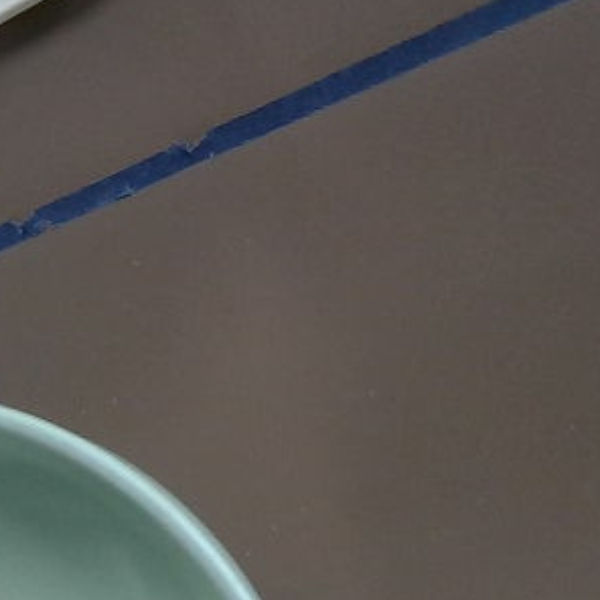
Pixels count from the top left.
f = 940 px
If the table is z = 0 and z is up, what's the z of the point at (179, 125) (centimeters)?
0.0 centimeters.

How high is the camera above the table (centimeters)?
32.6 centimeters.

